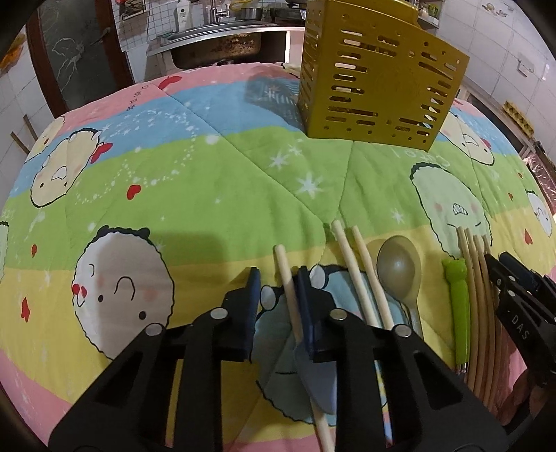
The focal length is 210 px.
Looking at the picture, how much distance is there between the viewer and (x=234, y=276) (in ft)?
0.39

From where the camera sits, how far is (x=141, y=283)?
0.365ft

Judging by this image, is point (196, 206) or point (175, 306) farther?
point (196, 206)

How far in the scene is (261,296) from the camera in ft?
0.38

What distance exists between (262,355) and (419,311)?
0.329 feet

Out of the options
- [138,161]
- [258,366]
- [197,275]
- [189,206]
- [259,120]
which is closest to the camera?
[258,366]

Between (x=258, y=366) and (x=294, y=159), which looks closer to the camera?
(x=258, y=366)

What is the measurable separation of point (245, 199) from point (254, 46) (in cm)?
102.1

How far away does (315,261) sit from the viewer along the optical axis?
125 millimetres

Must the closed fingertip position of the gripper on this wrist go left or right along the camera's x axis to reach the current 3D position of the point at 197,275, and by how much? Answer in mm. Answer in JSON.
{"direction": "left", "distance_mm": 47}

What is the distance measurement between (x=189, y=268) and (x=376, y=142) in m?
0.20

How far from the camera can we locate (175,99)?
0.21m

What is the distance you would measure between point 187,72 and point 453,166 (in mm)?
395

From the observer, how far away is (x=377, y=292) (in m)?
0.11

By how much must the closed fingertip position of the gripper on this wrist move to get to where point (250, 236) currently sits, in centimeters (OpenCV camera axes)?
(-1.7, -2.5, 0.1)

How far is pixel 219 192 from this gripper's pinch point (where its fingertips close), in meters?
0.07

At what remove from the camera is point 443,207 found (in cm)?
14.8

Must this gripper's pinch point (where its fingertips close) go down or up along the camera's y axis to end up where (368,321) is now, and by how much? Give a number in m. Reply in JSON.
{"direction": "down", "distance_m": 0.021}

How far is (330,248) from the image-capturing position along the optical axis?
12.9 centimetres

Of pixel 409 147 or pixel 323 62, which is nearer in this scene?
pixel 323 62

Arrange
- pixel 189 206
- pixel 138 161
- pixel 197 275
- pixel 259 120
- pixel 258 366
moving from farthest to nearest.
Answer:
pixel 259 120 → pixel 138 161 → pixel 189 206 → pixel 197 275 → pixel 258 366

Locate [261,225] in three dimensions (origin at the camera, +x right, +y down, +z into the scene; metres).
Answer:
(-0.010, 0.002, 0.136)

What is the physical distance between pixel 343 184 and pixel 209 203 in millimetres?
98

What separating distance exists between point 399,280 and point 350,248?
37 mm

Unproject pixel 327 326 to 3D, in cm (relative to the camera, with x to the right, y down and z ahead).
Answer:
(1.9, 4.0, 7.5)

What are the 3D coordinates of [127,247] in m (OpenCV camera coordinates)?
(-0.105, 0.018, 0.122)

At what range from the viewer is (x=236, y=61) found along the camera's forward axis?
2.681 ft
